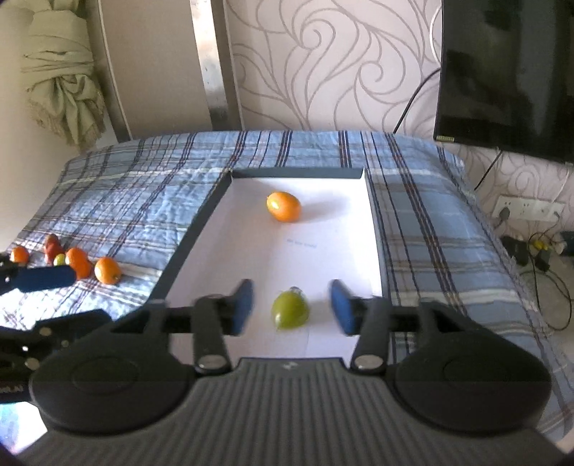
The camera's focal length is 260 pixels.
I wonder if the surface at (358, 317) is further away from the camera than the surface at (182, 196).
no

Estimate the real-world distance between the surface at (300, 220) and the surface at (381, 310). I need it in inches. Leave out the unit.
8.4

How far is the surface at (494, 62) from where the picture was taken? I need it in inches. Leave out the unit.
13.5

